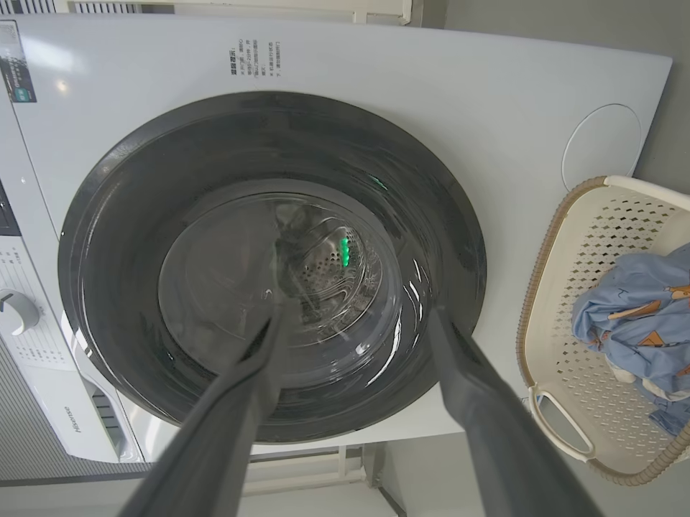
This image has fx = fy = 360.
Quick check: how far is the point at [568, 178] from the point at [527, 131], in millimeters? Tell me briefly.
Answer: The straight-line distance between the point at [568, 178] and the point at [527, 131] is 83 mm.
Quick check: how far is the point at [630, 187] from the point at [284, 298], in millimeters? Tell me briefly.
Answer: The straight-line distance between the point at [630, 187] and the point at [284, 298] is 385 mm.
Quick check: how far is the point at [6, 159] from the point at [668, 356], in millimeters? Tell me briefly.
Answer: The straight-line distance between the point at [6, 159] and the point at [668, 356] is 625 mm.
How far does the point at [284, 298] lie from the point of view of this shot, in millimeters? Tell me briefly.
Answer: The distance from the camera to the point at [284, 298] is 470 mm.
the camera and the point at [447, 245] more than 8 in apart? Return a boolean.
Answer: true
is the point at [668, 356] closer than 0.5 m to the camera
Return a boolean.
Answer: true
